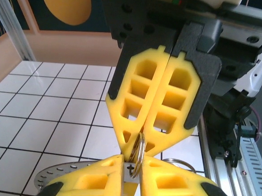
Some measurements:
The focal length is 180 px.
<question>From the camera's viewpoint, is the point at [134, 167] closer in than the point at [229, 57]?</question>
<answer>Yep.</answer>
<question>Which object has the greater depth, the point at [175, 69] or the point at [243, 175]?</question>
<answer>The point at [243, 175].</answer>
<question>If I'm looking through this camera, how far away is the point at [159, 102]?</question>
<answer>Roughly 3.8 inches.</answer>
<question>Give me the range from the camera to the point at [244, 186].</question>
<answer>Roughly 15.0 inches.</answer>
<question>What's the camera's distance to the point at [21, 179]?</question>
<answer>Roughly 15.6 inches.</answer>
